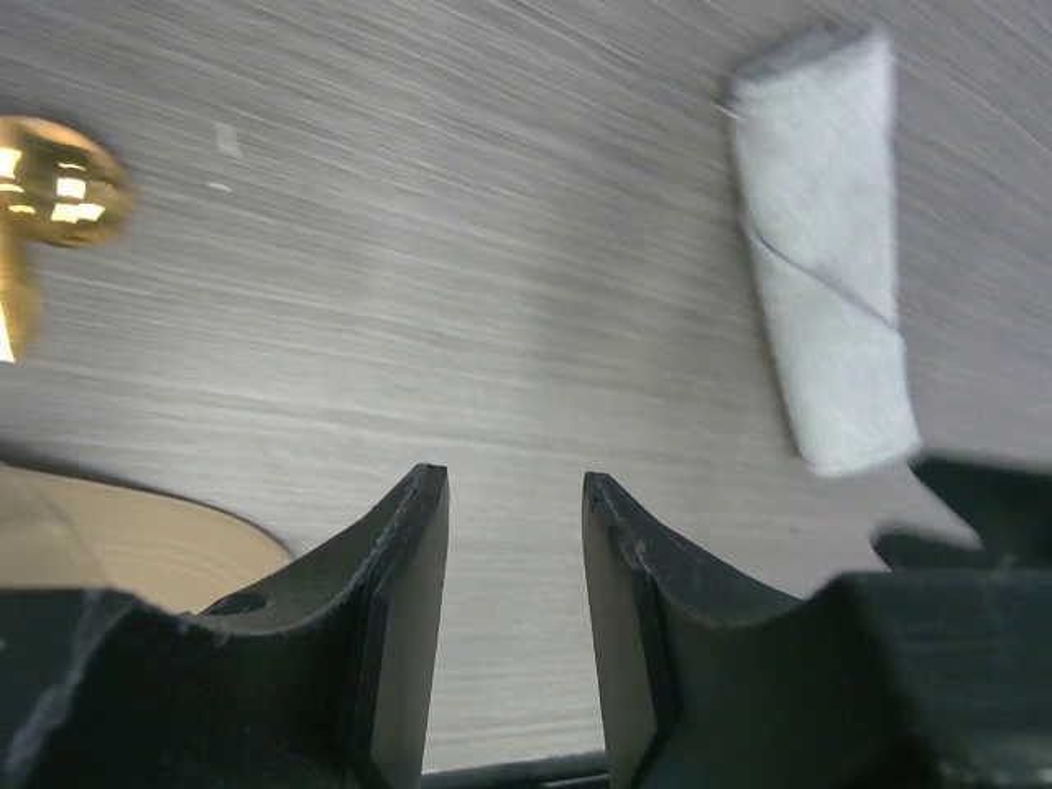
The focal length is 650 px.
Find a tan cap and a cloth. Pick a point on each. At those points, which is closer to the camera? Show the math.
Tan cap: pixel (71, 533), depth ~ 25.2 cm
Cloth: pixel (809, 107), depth ~ 31.4 cm
Depths: 25.2 < 31.4
Answer: tan cap
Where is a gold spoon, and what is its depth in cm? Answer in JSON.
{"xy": [63, 188], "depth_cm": 22.8}
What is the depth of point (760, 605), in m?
0.069
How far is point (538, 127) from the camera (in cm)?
29.4
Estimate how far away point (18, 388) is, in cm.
24.5
